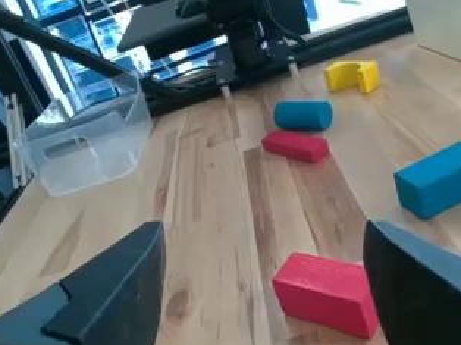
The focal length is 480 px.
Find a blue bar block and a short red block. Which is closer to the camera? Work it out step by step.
Blue bar block: at (448, 176), depth ≈ 33.4 cm
Short red block: at (322, 284), depth ≈ 28.1 cm
Comparison: 28.1 < 33.4
Closer: short red block
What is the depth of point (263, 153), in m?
0.52
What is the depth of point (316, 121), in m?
0.51
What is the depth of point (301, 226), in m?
0.38
